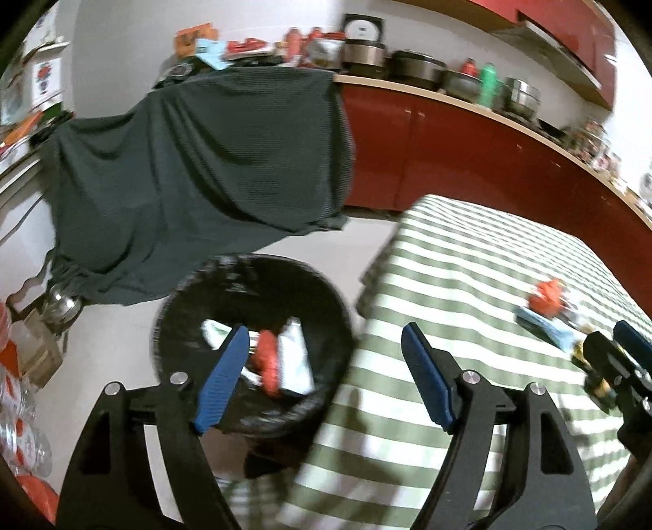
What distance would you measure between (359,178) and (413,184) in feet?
0.96

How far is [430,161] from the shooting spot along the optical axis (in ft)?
3.77

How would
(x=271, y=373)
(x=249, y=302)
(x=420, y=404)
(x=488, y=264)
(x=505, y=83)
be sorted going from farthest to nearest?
(x=505, y=83)
(x=249, y=302)
(x=271, y=373)
(x=488, y=264)
(x=420, y=404)

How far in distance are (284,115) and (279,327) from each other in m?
1.02

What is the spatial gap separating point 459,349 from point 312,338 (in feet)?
0.63

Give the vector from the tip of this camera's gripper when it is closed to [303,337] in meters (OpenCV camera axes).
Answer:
(-0.030, 0.062, 0.188)

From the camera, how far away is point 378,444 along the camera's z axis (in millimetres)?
119

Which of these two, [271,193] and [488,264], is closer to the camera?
[488,264]

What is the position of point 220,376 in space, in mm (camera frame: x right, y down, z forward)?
(-39, 42, 80)

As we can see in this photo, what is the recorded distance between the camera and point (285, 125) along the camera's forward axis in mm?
1039

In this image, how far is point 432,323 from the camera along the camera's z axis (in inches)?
7.40

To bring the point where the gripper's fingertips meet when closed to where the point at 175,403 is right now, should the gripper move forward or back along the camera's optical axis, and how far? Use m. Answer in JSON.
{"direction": "back", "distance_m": 0.073}

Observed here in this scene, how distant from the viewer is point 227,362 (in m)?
0.09

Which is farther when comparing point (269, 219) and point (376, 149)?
point (269, 219)

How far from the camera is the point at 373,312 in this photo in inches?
7.68

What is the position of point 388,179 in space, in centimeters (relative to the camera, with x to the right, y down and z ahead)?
(32.0, -44.1, 123.4)

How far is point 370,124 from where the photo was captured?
41.26 inches

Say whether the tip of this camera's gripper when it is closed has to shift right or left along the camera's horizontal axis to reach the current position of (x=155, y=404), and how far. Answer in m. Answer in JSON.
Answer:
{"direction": "left", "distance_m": 0.056}

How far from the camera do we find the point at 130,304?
2.751 ft

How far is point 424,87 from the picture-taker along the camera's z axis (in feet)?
3.43

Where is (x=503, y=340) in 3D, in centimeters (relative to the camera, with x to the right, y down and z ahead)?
(15.8, 6.9, 17.6)

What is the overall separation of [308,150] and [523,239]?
101.8 cm

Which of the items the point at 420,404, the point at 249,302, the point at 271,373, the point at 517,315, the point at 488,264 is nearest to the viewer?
the point at 420,404

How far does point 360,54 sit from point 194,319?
1320 millimetres

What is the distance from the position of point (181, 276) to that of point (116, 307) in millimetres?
362

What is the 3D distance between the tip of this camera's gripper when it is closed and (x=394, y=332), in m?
0.07
